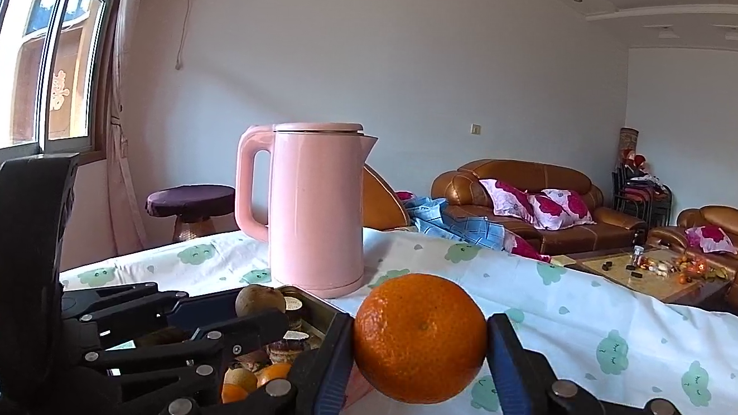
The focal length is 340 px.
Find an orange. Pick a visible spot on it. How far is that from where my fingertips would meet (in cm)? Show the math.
Where the fingertips would meet: at (421, 327), depth ≈ 12.9 cm
Orange: at (420, 337), depth ≈ 10.1 cm
Forward = object depth - fingertip depth = 10.1 - 12.9 = -2.8 cm
Right of the fingertips ≈ 0.0 cm
Down from the fingertips ≈ -0.5 cm
Distance = sqrt(forward^2 + right^2 + down^2) = sqrt((-2.8)^2 + 0.0^2 + (-0.5)^2) = 2.8 cm
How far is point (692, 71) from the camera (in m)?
2.871
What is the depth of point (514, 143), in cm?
318.5
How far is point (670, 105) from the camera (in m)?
3.257
